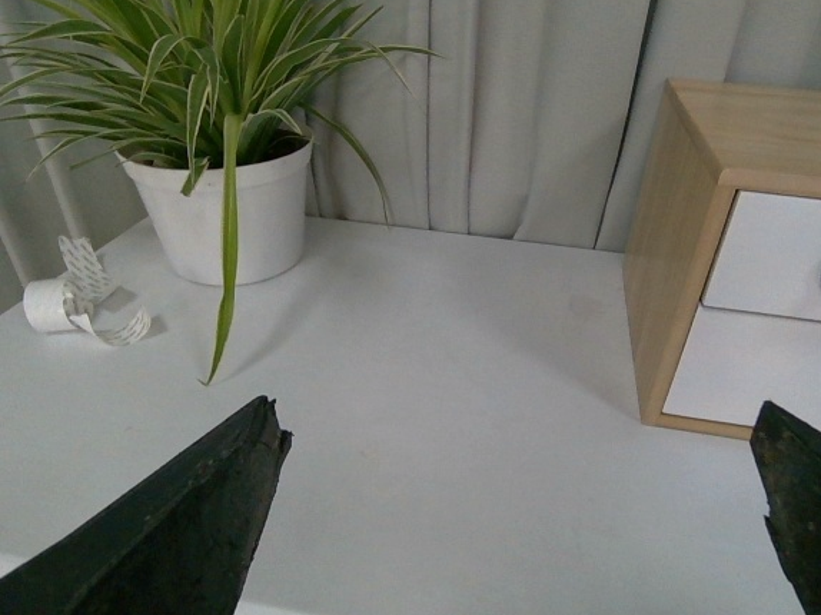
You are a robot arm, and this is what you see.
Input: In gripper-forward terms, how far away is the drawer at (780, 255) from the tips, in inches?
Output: Around 9.5 in forward.
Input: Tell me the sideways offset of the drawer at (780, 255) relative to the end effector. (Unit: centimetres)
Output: 19.0 cm to the right, more or less.
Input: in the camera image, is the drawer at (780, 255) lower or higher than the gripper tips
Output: The drawer at (780, 255) is higher in the camera image.
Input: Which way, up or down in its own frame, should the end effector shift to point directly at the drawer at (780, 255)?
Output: You'd move down.
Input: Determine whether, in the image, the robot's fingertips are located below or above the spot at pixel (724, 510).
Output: In the image, the robot's fingertips are above the spot at pixel (724, 510).
